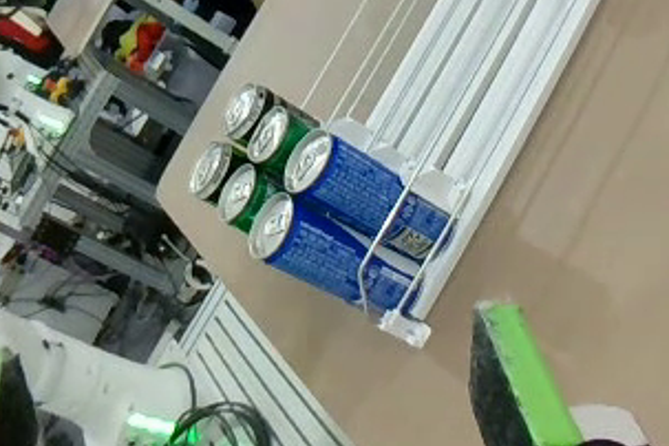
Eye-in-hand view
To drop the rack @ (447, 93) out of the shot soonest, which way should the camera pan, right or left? left
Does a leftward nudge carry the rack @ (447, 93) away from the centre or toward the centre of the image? toward the centre
